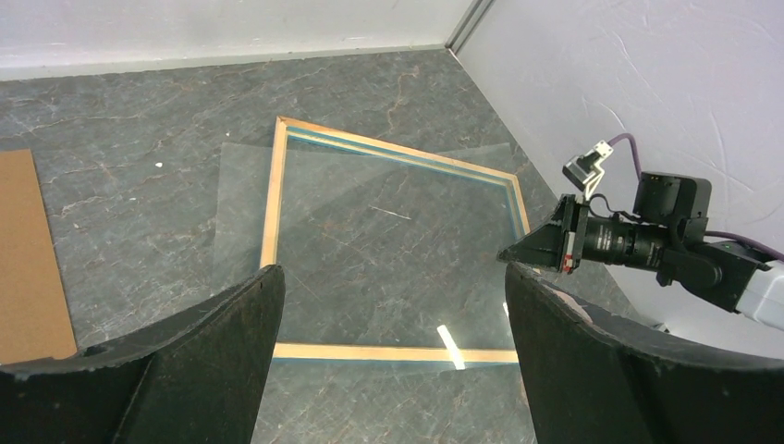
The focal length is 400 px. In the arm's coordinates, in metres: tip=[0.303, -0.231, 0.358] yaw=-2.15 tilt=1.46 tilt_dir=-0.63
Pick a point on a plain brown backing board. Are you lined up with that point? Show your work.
Plain brown backing board: pixel (36, 330)
Going straight down, the gripper lands at: (263, 403)
Offset right in the image ≈ -0.210 m
Offset up in the image ≈ 0.049 m
Image right, in the arm's axes = (cos(yaw), sin(yaw)) = (cos(-2.15), sin(-2.15)) = (-0.547, -0.837)
Image up, in the arm's axes = (-sin(yaw), cos(yaw)) = (0.837, -0.547)
Move = offset right * image right + offset up * image up = -0.210 * (-0.547, -0.837) + 0.049 * (0.837, -0.547) = (0.156, 0.149) m
Goal = tip + move = (0.303, -0.231) + (0.156, 0.149) = (0.459, -0.082) m
Distance to move = sqrt(0.156^2 + 0.149^2) = 0.216 m
Lined up (within 0.02 m)? 0.216 >= 0.02, so no
